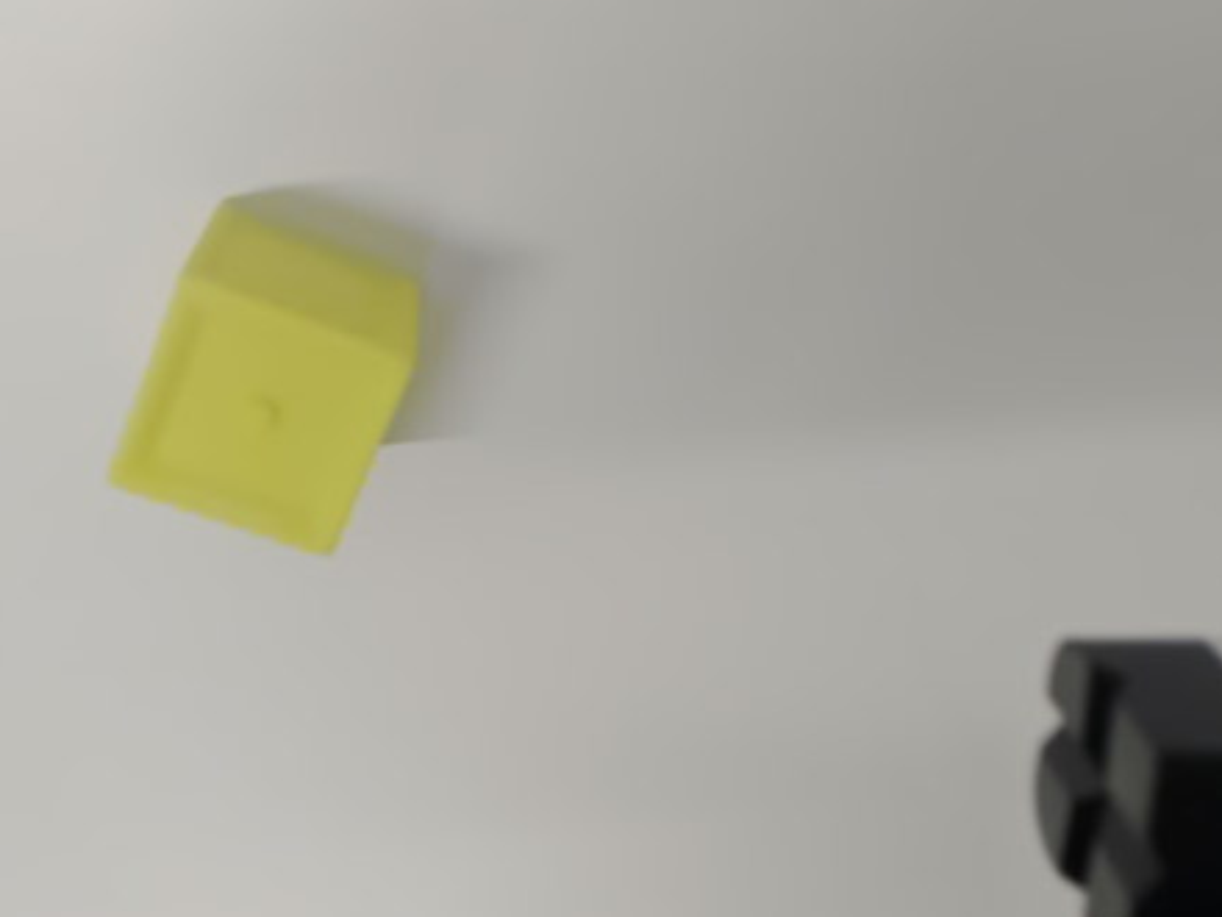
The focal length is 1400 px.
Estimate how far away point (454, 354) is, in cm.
36.7
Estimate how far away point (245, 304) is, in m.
0.303
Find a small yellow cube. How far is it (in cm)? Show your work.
Location: (281, 359)
Endpoints: (158, 337), (389, 424)
Size in pixels = sqrt((389 - 158)^2 + (424 - 337)^2) = 247 px
Actual size: about 5.3 cm
Distance = focal length * actual size / size in pixels = 1400 * 5.3 / 247 = 30.0 cm
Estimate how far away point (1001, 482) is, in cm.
38.3
